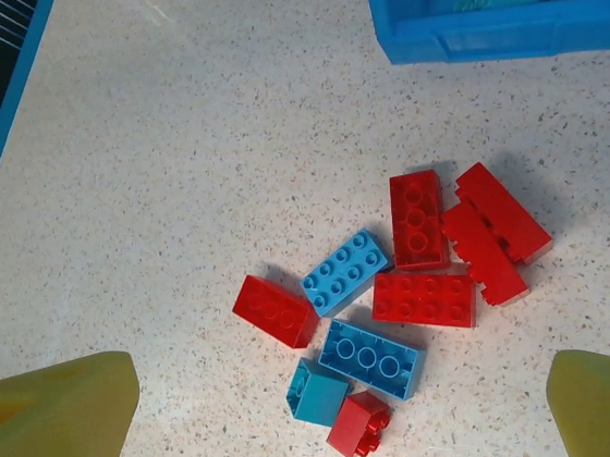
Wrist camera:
Prompt: In a list sorted by increasing x-coordinate, would an object exactly at the image centre come after or before the small red rectangular plastic brick near (x=406, y=297)?
A. after
B. before
Response: B

Prompt: If the image centre were the origin and the x-axis pointed left, would the red lego near (x=422, y=248)'s x value be negative or positive?
A. positive
B. negative
Response: B

